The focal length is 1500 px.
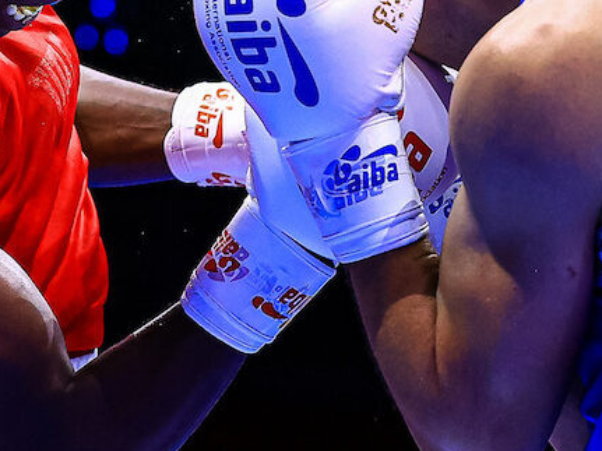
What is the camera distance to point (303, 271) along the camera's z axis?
1.93 metres

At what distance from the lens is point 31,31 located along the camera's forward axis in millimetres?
2242

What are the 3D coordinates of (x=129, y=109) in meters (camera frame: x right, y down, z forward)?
(-0.30, -0.20, 2.60)

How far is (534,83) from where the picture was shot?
1.50 m

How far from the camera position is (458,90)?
158cm

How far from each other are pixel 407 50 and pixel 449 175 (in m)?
0.22

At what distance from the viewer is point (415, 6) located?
72.3 inches

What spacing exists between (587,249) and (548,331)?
96 millimetres

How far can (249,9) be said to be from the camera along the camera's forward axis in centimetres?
179

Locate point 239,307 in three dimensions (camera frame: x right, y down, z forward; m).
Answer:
(-0.08, 0.10, 1.93)

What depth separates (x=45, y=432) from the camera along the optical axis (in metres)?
1.89

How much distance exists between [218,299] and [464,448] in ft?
1.43

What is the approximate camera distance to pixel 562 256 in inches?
61.6

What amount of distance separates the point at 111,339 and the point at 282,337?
2.63 ft

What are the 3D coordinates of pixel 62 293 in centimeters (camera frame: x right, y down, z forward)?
(-34, 10, 212)

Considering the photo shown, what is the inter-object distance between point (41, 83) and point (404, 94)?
0.53 metres

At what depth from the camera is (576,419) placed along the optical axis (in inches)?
71.3

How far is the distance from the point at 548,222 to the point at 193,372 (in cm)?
59
